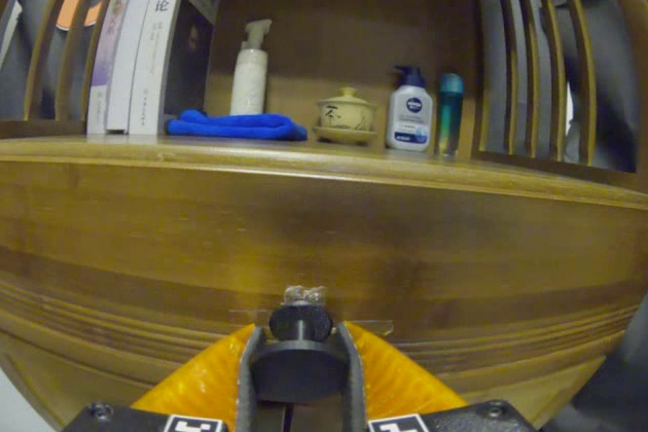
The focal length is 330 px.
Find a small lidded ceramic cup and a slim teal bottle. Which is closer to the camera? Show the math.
Small lidded ceramic cup: pixel (346, 114), depth ≈ 39.3 cm
Slim teal bottle: pixel (451, 104), depth ≈ 43.9 cm
Comparison: 39.3 < 43.9
Closer: small lidded ceramic cup
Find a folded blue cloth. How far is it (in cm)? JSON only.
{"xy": [239, 126], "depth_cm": 32.8}
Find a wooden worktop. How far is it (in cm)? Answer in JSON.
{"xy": [69, 149], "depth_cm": 12.4}
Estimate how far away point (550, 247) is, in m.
0.13
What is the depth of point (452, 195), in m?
0.12
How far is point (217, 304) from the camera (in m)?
0.13
